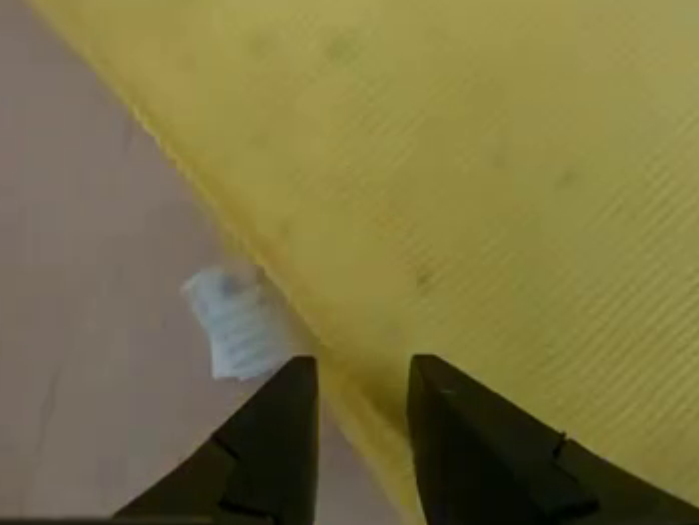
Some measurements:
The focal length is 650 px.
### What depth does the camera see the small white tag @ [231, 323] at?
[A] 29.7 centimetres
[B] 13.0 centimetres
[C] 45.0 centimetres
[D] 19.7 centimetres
B

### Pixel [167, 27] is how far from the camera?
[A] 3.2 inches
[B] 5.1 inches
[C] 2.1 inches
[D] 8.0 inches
B

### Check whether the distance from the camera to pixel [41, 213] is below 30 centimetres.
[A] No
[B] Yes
B

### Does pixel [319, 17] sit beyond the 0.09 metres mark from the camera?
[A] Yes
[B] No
A

